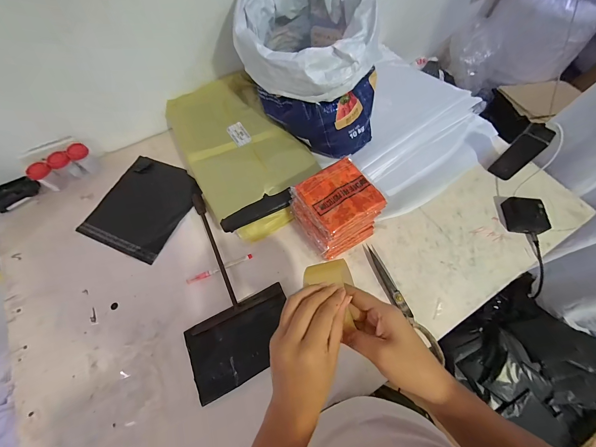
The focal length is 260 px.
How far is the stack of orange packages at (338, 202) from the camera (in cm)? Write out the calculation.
Opposite edges: (301, 230), (375, 186)
Real size parallel to the image plane: about 17.7 cm
Size in pixels = sqrt((375 - 301)^2 + (230 - 186)^2) = 86 px
Distance = focal length * real size / size in pixels = 260 * 17.7 / 86 = 53.5 cm
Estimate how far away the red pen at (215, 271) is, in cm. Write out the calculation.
Opposite edges: (186, 282), (252, 256)
Real size parallel to the image plane: about 14.9 cm
Size in pixels = sqrt((252 - 186)^2 + (282 - 256)^2) = 71 px
Distance = focal length * real size / size in pixels = 260 * 14.9 / 71 = 54.6 cm
